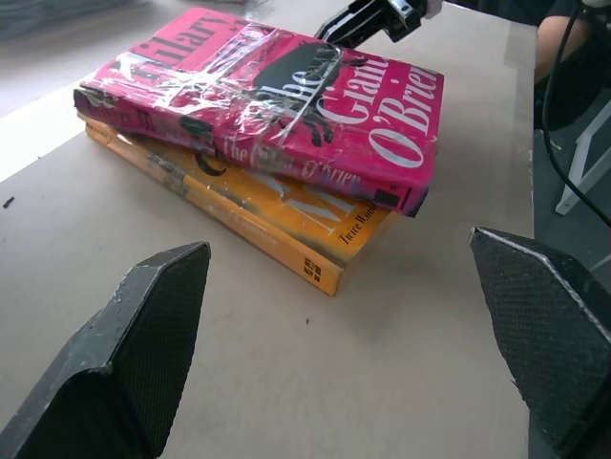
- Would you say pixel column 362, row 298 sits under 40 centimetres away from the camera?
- yes
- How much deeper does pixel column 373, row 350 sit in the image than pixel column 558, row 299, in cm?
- 13.3 centimetres
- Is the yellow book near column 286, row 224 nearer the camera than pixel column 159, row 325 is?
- no
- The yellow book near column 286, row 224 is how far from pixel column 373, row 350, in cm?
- 8.6 centimetres
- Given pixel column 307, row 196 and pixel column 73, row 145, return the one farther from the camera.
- pixel column 73, row 145
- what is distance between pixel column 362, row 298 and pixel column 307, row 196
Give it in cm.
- 7.2 centimetres
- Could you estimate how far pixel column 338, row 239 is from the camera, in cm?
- 21.8 centimetres
